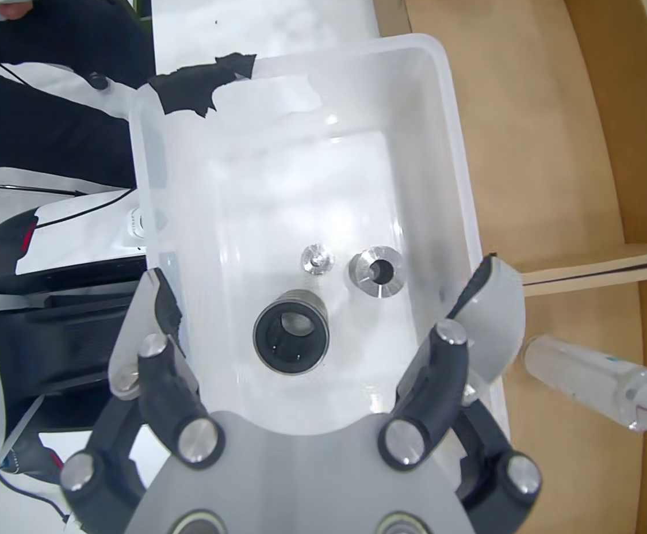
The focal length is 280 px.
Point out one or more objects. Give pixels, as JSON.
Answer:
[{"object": "clear bin", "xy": [449, 149]}]

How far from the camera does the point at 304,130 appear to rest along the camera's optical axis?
23.8cm

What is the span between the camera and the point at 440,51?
0.502 ft

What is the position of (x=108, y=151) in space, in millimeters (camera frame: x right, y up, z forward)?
(-414, 221, 485)

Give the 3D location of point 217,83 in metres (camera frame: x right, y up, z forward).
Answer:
(-0.067, 0.115, 0.160)

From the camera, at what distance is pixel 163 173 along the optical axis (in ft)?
0.586

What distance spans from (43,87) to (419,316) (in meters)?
1.338

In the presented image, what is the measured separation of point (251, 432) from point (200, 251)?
0.735 ft

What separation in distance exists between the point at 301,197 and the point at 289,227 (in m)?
0.030

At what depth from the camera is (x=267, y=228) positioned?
0.252m

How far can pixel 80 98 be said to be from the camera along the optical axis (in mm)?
795

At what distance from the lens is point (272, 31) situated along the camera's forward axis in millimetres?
248

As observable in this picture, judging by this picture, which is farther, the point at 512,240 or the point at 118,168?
the point at 118,168

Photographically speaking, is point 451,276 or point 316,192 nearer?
point 451,276

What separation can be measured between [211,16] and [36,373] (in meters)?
0.660

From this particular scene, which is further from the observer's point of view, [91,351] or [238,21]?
[91,351]

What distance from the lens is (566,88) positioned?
0.793ft

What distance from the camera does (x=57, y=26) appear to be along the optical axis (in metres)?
0.355
